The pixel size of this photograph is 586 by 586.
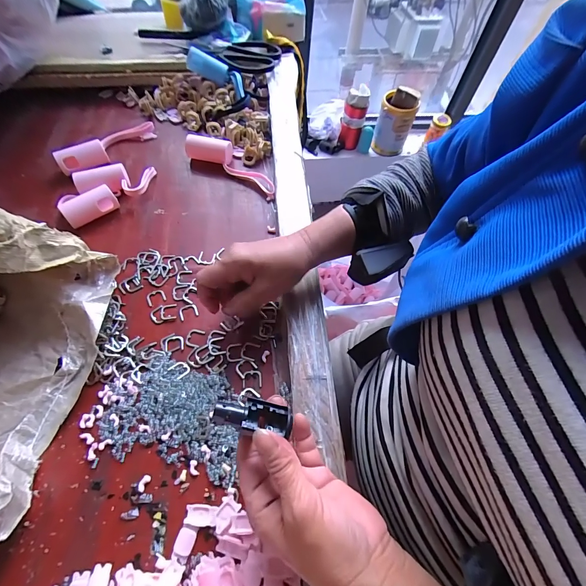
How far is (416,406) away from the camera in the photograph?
10.02 inches

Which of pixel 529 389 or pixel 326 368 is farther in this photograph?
pixel 326 368

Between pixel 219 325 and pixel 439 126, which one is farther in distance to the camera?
pixel 439 126

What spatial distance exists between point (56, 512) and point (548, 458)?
0.34 meters

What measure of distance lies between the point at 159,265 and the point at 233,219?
11.3cm

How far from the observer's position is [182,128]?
19.91 inches

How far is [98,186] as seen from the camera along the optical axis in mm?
395

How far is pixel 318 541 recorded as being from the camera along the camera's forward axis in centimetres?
17.3

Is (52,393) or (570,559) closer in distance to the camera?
(570,559)

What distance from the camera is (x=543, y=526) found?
13.0 centimetres

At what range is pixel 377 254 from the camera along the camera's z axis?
0.32 m

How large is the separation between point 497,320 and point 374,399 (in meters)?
0.18

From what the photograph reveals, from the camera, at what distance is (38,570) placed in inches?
9.14

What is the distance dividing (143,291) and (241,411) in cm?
21.0

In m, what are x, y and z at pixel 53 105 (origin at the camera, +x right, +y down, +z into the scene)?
(-0.404, -0.315, 0.520)

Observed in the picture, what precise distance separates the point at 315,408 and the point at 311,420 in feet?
0.04

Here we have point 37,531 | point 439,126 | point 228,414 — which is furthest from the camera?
point 439,126

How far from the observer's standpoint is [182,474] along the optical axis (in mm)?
269

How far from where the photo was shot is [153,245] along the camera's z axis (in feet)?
1.26

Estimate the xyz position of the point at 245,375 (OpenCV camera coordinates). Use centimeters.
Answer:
(-4.8, 8.2, 31.2)

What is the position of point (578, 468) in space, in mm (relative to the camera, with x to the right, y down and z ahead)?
(109, 67, 123)

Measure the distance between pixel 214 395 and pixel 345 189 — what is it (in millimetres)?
1197

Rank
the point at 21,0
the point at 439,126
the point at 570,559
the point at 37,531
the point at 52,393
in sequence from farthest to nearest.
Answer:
the point at 439,126 → the point at 21,0 → the point at 52,393 → the point at 37,531 → the point at 570,559
